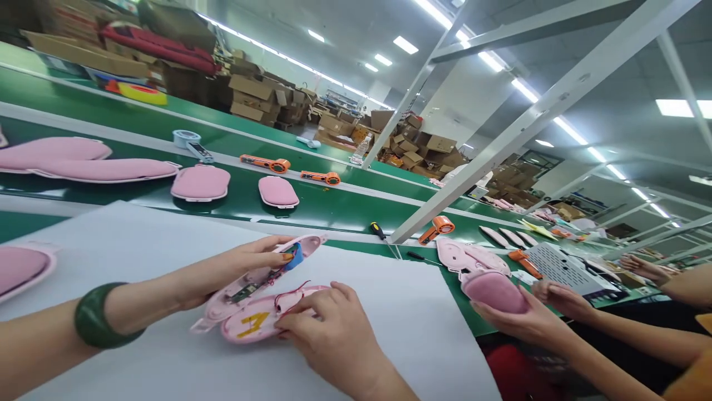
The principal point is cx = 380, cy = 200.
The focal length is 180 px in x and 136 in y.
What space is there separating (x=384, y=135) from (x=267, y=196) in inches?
30.30

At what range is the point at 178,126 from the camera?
0.72 m

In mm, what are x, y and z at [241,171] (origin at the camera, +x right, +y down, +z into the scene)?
(-475, -130, 603)

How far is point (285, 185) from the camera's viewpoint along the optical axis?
1.867 ft

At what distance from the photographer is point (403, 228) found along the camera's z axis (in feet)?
1.78

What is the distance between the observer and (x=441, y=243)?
673 millimetres

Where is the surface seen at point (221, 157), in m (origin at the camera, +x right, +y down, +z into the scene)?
(-0.541, -0.193, 0.601)

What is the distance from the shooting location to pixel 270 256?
227 mm

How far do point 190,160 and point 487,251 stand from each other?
3.925 feet

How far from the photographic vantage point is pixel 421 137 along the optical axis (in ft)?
12.51

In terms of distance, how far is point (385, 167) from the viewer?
5.662 feet

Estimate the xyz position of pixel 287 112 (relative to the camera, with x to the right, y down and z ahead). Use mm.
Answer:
(-1846, -2319, 3507)

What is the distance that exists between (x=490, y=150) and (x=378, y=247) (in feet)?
1.44

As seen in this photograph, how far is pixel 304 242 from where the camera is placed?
32.1 centimetres

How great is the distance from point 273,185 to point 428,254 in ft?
2.01

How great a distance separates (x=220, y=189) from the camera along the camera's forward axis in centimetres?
46.3
